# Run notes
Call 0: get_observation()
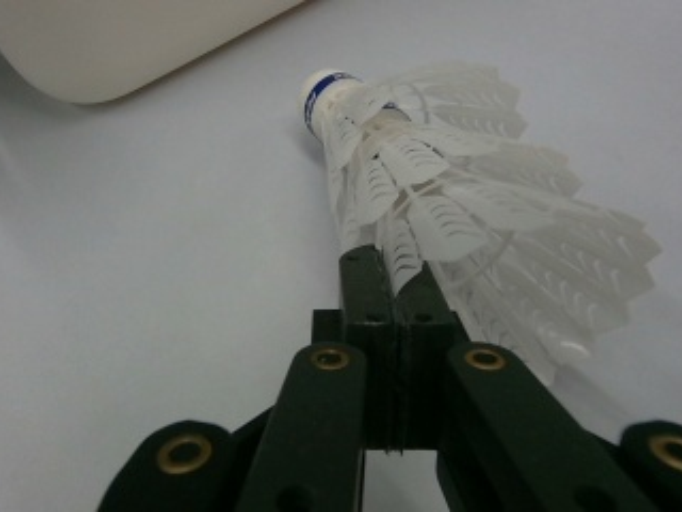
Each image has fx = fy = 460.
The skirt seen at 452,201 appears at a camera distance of 95 millimetres.
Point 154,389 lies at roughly 133 millimetres from the camera.
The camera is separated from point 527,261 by 99 millimetres.
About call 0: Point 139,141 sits 190 millimetres from the camera.
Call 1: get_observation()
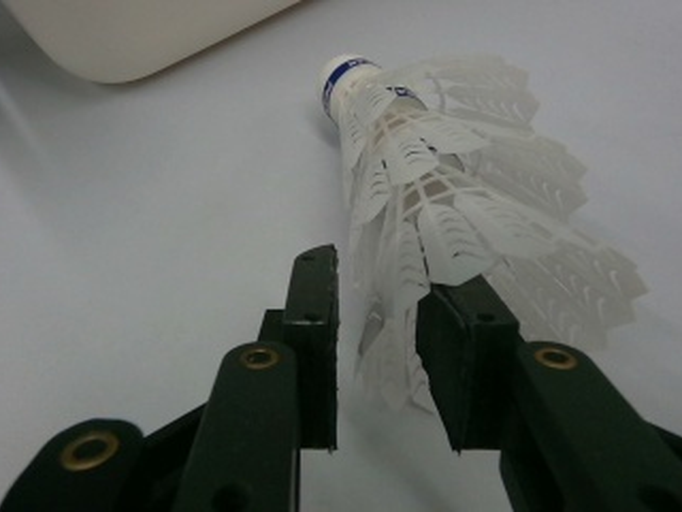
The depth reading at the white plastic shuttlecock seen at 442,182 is 92 millimetres.
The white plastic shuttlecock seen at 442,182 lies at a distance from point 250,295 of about 79 millimetres.
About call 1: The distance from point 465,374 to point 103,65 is 195 millimetres.
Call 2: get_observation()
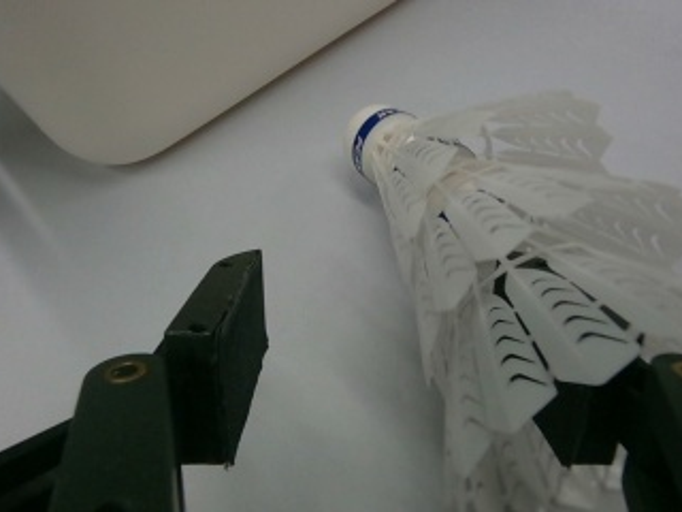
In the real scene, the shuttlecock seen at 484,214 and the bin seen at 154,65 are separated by 140 millimetres, point to point.
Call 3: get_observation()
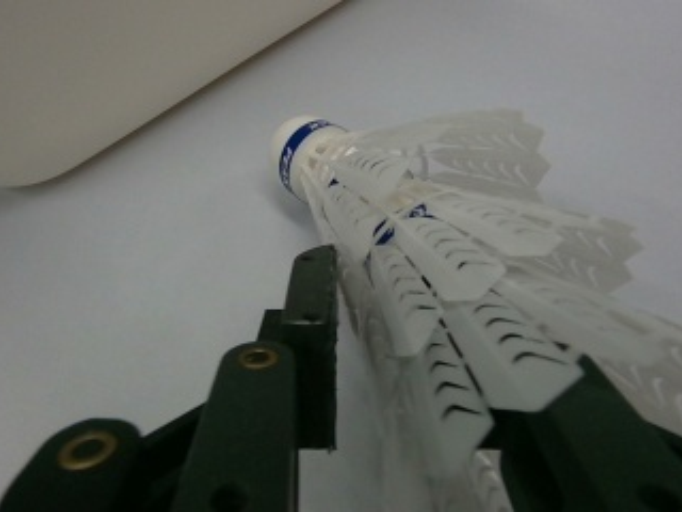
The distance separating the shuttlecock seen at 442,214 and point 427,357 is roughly 33 millimetres.
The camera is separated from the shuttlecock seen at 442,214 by 95 millimetres.
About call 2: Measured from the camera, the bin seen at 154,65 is 167 millimetres away.
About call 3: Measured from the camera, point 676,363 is 94 millimetres away.
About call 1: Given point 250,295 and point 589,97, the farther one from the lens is point 589,97.
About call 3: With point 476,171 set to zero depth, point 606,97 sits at 23 millimetres.
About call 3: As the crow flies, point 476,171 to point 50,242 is 143 millimetres.
